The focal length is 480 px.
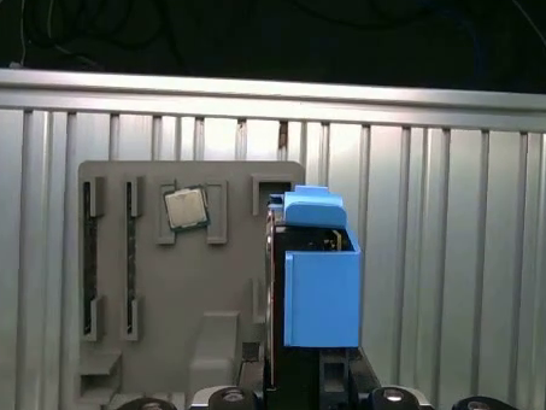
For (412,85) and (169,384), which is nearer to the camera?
(169,384)

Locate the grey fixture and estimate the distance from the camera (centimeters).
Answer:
(136,293), 44.4 centimeters

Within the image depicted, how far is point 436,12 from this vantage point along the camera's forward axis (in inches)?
49.58

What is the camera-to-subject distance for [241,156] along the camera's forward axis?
17.71 inches

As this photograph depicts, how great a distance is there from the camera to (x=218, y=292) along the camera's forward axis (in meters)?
0.448

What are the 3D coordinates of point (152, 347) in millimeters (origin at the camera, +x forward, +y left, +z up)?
(450, 112, -132)

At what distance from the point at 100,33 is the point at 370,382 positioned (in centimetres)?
131.0

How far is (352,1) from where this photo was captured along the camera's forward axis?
1249mm

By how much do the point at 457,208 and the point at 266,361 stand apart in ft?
1.214

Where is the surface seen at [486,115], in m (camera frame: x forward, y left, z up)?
(0.454, -0.207, 0.087)

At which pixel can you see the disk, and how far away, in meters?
(321, 288), 0.125 meters

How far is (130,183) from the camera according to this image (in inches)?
16.68

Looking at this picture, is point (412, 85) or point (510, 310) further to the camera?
point (412, 85)

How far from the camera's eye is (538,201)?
464mm

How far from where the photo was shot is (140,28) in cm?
123.8

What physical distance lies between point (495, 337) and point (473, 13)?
3.535ft

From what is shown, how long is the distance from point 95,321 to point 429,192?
32.9 cm

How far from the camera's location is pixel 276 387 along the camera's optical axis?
5.22 inches

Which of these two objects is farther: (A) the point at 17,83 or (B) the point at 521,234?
(B) the point at 521,234
